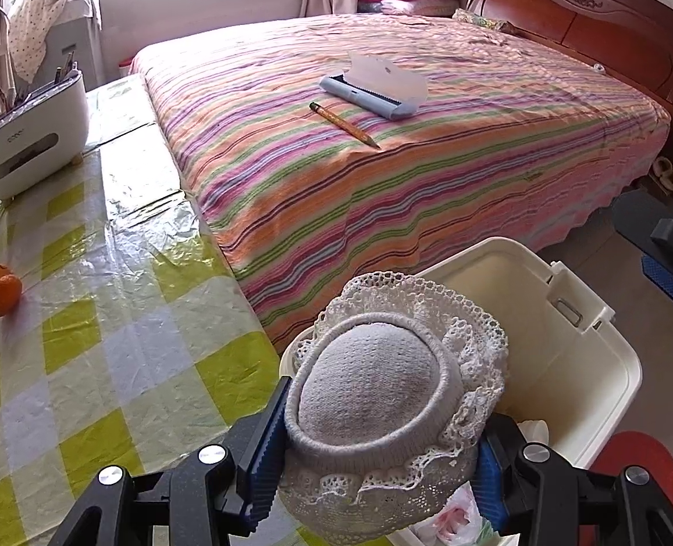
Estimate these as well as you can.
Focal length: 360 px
The range from the camera to the striped bed at [399, 168] is 380 millimeters.
Seen from the camera, the cream plastic bin at [591, 348] lies at a depth of 227 millimeters.
The striped bed at [399, 168] lies at a distance from the checked tablecloth at [79, 383] of about 360 millimeters.
